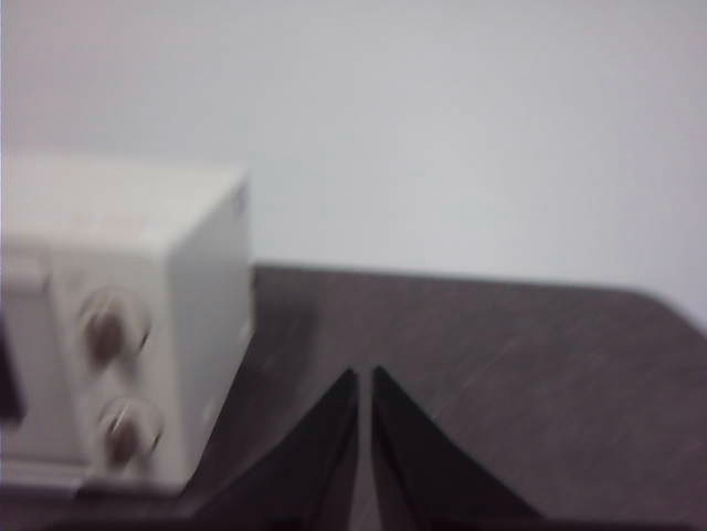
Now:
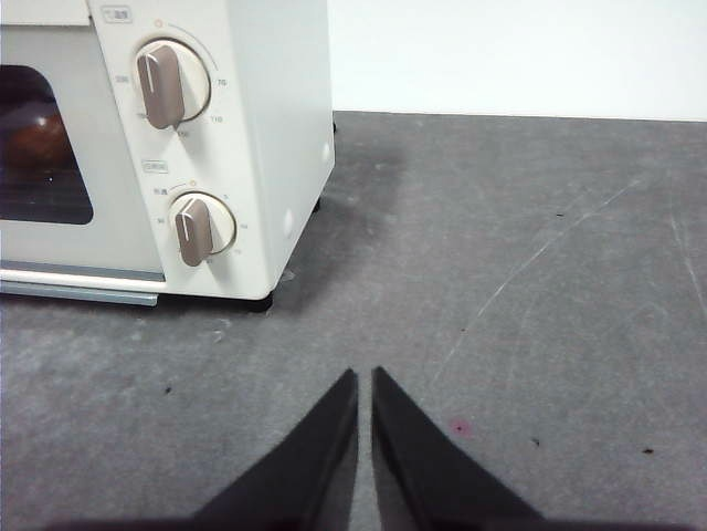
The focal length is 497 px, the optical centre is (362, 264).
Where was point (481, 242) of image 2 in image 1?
hidden
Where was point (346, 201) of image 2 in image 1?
[262, 367]
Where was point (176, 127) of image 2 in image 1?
[115, 357]
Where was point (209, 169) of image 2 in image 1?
[139, 386]
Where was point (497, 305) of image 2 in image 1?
hidden
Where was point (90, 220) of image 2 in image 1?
[19, 427]
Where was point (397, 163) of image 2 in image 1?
[309, 324]
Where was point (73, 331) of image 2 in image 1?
out of view
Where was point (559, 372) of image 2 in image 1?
out of view
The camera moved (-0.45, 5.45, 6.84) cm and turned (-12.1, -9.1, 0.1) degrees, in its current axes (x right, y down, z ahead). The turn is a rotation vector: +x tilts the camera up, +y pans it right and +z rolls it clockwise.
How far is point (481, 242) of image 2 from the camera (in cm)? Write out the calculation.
Match in image 1: hidden, so can't triangulate
Depth ≈ 40.1 cm
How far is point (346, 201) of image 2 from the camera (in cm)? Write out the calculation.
Match in image 1: (262, 367)
Lens distortion: small
With the camera's turn undone = (262, 367) rotated by (12.1, 9.1, -0.1) degrees = (344, 260)
Parallax in y = 260 − 201 = 59 px
Pixels from centre = 260 − 264 = -4 px
Depth = (focal length × move down − pixels from centre × move ahead) / parallax = (497 × 5.45 − (-4) × 6.84) / 59 = (2708.65 − (-27.36)) / 59 = 2736.01 / 59 = 46.4 cm
